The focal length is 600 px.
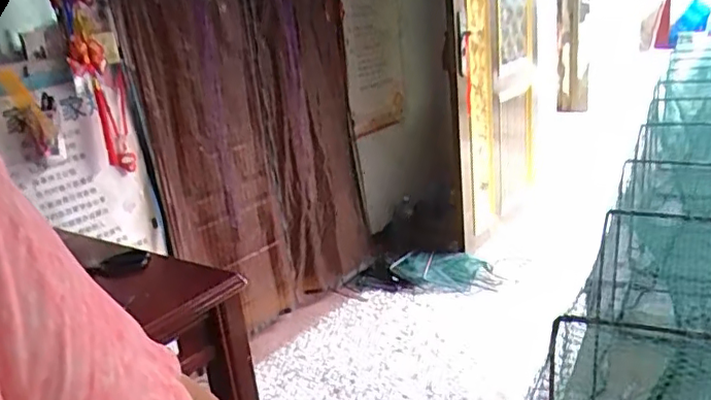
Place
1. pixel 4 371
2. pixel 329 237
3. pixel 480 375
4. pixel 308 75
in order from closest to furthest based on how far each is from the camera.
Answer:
pixel 4 371 < pixel 480 375 < pixel 308 75 < pixel 329 237

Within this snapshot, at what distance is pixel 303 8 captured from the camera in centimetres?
204.8

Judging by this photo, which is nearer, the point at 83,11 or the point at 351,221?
the point at 83,11

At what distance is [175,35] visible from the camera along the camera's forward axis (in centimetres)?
182.1

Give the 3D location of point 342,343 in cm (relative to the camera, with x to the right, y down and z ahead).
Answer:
(-4.6, 51.3, 213.8)

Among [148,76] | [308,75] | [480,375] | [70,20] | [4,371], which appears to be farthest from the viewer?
[308,75]

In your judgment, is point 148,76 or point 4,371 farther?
point 148,76

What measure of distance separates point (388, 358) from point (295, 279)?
0.511 m

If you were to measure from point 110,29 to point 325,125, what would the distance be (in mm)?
871

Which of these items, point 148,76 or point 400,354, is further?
point 400,354

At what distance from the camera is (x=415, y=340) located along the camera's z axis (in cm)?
214.3

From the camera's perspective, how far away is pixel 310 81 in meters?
2.169

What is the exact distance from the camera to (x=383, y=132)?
2.398 metres

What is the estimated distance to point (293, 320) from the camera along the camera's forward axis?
7.528 feet

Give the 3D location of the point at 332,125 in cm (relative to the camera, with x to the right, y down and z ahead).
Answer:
(-8.9, -28.7, 230.2)

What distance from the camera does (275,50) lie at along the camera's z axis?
2037 mm

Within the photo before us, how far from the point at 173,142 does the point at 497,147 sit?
1.642 meters

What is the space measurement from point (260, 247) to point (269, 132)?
423mm

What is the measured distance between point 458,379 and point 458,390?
43 millimetres

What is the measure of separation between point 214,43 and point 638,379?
1.556m

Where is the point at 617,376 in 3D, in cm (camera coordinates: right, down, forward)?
(34.9, 23.5, 79.7)

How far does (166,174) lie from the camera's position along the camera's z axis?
1.809 metres

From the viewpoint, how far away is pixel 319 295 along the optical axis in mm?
2443
